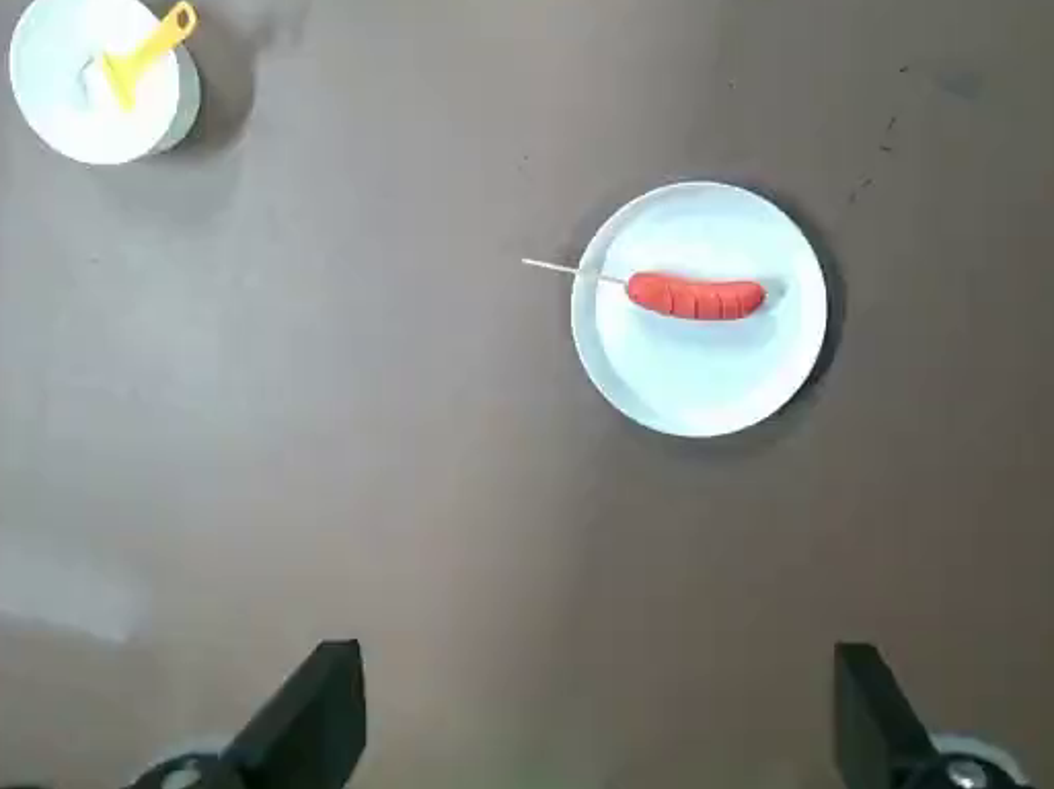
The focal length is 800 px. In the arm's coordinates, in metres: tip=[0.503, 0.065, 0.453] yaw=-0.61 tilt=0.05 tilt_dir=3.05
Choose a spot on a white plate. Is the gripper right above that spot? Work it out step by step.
White plate: pixel (683, 377)
Spot straight below the gripper: (665, 359)
Gap right in the picture: about 0.013 m
Gap up in the picture: about -0.013 m
Picture right, in the arm's axes = (cos(yaw), sin(yaw)) = (cos(-0.61), sin(-0.61)) = (0.820, -0.573)
Picture up, in the arm's axes = (-sin(yaw), cos(yaw)) = (0.573, 0.820)
Move = gap right * picture right + gap up * picture up = 0.013 * (0.820, -0.573) + (-0.013) * (0.573, 0.820) = (0.003, -0.018) m
New position = tip + move = (0.503, 0.065) + (0.003, -0.018) = (0.506, 0.047) m
Distance to move = sqrt(0.003^2 + (-0.018)^2) = 0.018 m
Lined up (within 0.02 m)? 0.018 < 0.02, so yes
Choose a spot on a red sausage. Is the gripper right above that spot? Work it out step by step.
Red sausage: pixel (666, 294)
Spot straight below the gripper: (665, 359)
Gap right in the picture: about 0.002 m
Gap up in the picture: about 0.050 m
Picture right, in the arm's axes = (cos(yaw), sin(yaw)) = (cos(-0.61), sin(-0.61)) = (0.820, -0.573)
Picture up, in the arm's axes = (-sin(yaw), cos(yaw)) = (0.573, 0.820)
Move = gap right * picture right + gap up * picture up = 0.002 * (0.820, -0.573) + 0.050 * (0.573, 0.820) = (0.030, 0.040) m
New position = tip + move = (0.503, 0.065) + (0.030, 0.040) = (0.533, 0.105) m
Distance to move = sqrt(0.030^2 + 0.040^2) = 0.050 m
Lined up (within 0.02 m)? 0.050 >= 0.02, so no
